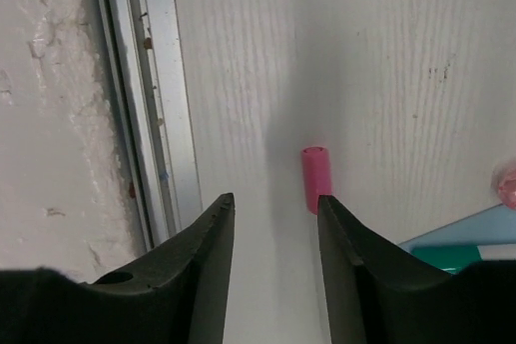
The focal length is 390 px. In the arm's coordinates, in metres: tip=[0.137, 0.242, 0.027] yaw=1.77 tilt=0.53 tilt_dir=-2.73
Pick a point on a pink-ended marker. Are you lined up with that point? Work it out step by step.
Pink-ended marker: pixel (316, 164)
Where the gripper would land: (286, 161)
Offset right in the picture ≈ 0.015 m
Offset up in the picture ≈ 0.002 m
Picture right, in the arm's axes = (cos(yaw), sin(yaw)) = (cos(1.77), sin(1.77)) = (-0.198, 0.980)
Picture up, in the arm's axes = (-sin(yaw), cos(yaw)) = (-0.980, -0.198)
Move = offset right × picture right + offset up × picture up = 0.015 × (-0.198, 0.980) + 0.002 × (-0.980, -0.198) = (-0.005, 0.014) m
Target = tip + move = (0.137, 0.242) + (-0.005, 0.014) = (0.132, 0.256) m
Length of the move = √((-0.005)² + 0.014²) = 0.015 m
Lined up (within 0.02 m)? 0.015 < 0.02, so yes
